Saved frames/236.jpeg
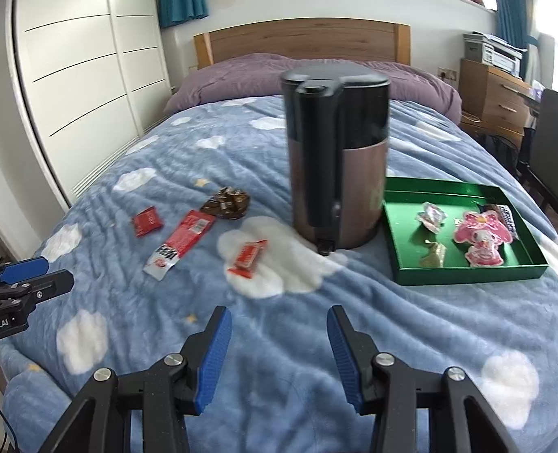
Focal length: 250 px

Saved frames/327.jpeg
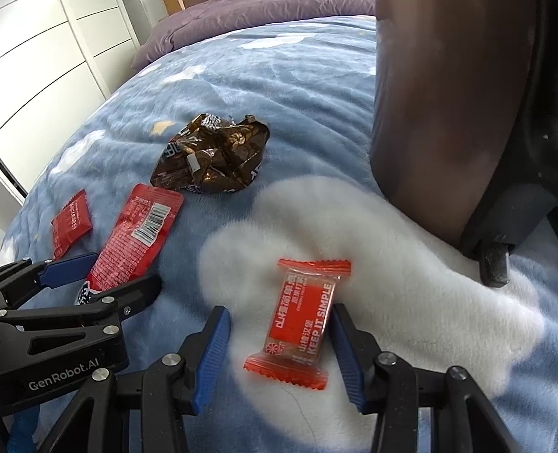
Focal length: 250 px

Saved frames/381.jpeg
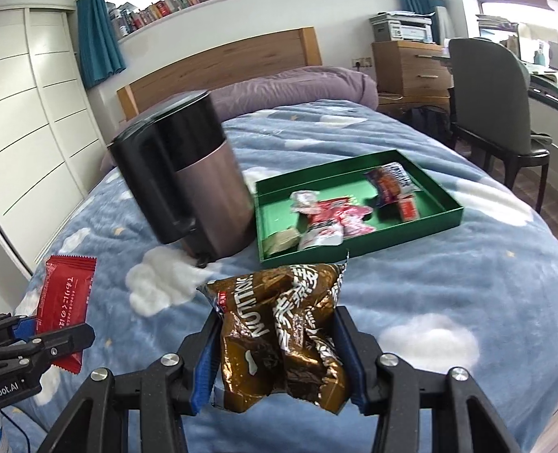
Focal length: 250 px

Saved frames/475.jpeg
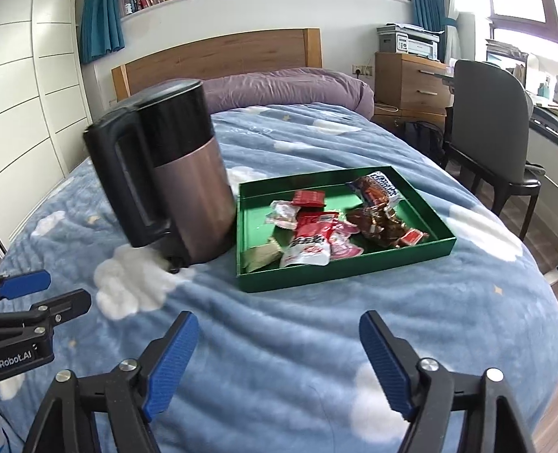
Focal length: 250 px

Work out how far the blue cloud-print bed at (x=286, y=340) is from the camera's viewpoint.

23 cm

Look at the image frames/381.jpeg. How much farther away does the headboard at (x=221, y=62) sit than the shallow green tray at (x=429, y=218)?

121 cm

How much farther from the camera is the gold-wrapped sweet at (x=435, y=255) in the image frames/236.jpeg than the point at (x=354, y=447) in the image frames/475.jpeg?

15 cm

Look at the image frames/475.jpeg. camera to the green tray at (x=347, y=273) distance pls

29 cm

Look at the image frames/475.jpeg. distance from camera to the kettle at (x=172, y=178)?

26 cm

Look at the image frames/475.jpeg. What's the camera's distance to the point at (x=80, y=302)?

13 cm

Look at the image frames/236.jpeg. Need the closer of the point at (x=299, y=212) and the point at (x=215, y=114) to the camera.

the point at (x=299, y=212)

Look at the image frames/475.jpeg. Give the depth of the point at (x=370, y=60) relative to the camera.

157 cm

